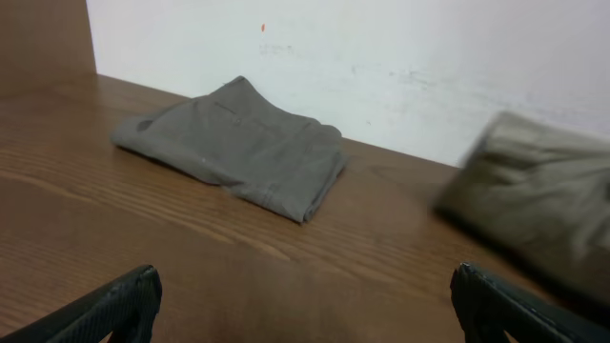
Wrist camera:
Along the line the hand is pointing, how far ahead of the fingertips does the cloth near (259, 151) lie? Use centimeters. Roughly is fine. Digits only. 34
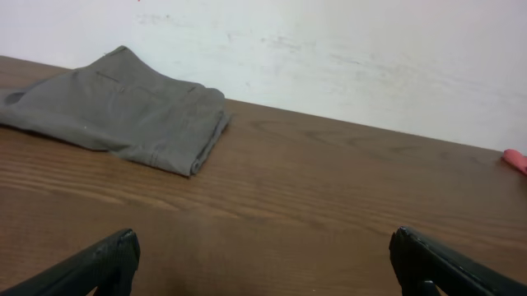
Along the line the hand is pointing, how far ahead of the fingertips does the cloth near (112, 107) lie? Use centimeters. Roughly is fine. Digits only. 32
